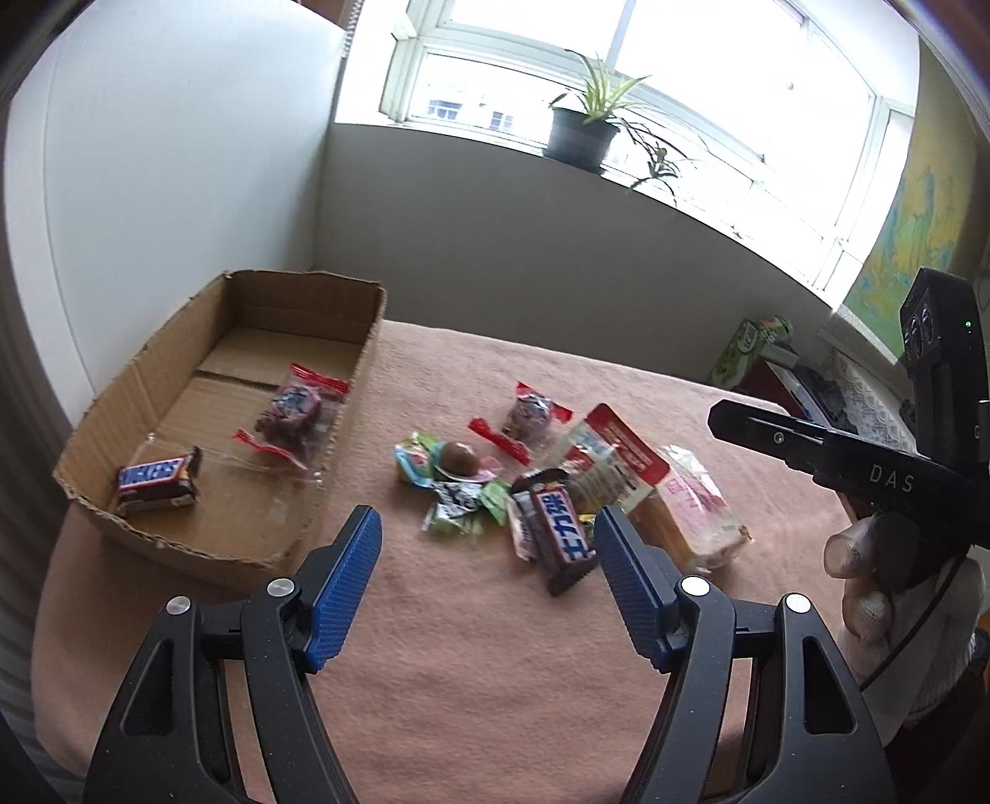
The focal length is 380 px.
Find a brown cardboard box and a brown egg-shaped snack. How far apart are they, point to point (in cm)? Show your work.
Brown cardboard box: pixel (208, 372), depth ≈ 26.0 cm
Brown egg-shaped snack: pixel (458, 459), depth ≈ 25.9 cm
Offset across the image ≈ 22.8 cm
Depth offset = 26.0 − 25.9 = 0.1 cm
Straight-line distance = √(offset across the image² + depth offset²) = √(22.8² + 0.1²) = 22.8 cm
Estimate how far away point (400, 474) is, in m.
0.252
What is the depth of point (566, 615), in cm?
20.4
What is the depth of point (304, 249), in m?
0.609
